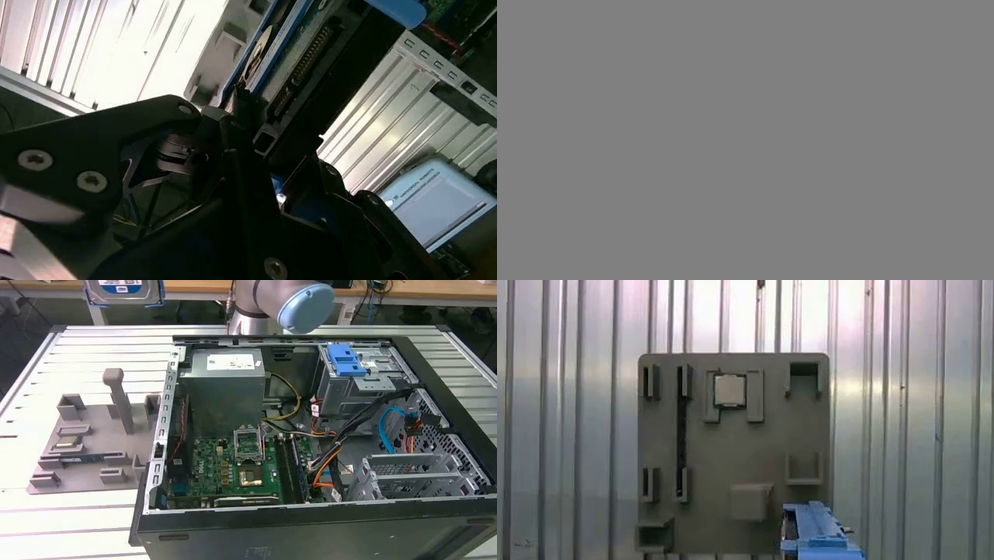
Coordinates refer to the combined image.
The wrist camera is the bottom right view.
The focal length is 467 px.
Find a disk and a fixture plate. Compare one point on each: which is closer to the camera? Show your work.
Disk: pixel (816, 546), depth ≈ 13.0 cm
Fixture plate: pixel (733, 453), depth ≈ 50.5 cm
Compare the depths: 13.0 < 50.5
Answer: disk
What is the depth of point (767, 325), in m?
0.514
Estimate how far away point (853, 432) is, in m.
0.513
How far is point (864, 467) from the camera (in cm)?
51.3
